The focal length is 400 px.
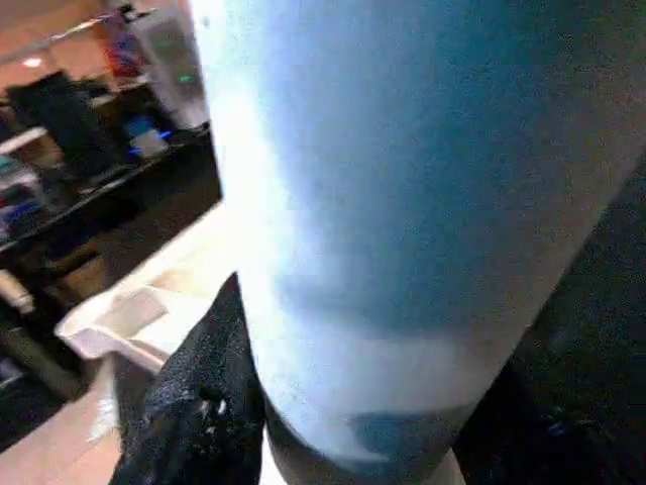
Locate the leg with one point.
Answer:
[405, 202]

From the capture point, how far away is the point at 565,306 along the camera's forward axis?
22.2 centimetres

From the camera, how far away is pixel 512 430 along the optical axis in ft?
0.224

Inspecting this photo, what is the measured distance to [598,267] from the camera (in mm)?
236

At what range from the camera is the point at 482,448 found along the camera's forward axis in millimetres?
73
